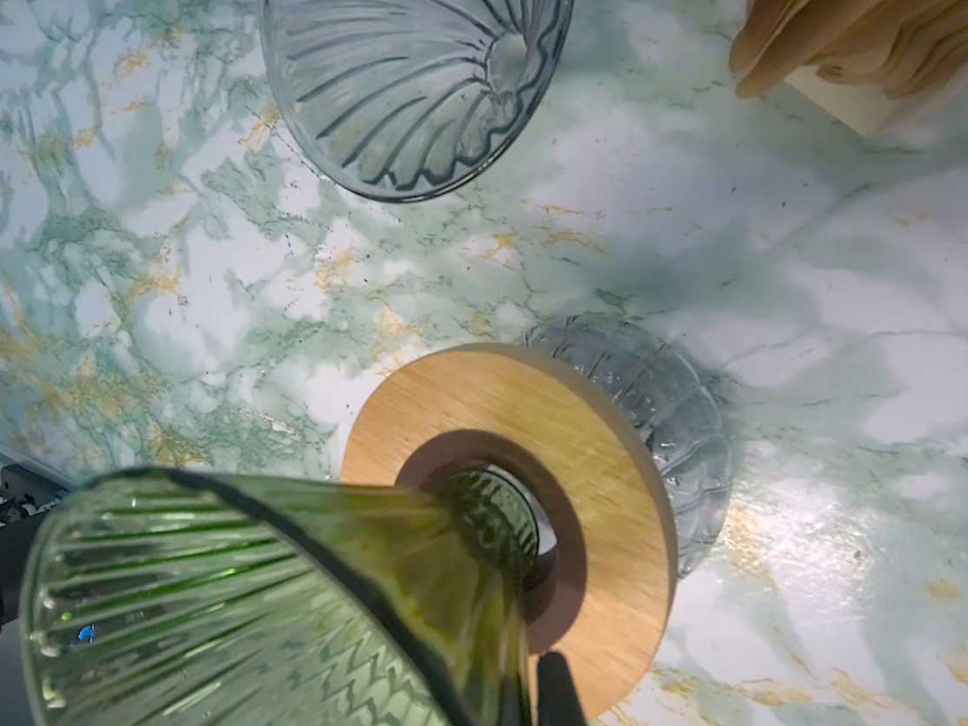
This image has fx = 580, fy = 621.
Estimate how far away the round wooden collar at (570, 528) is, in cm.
14.1
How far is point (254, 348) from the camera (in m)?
0.34
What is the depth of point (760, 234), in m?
0.21
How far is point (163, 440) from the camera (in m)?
0.40
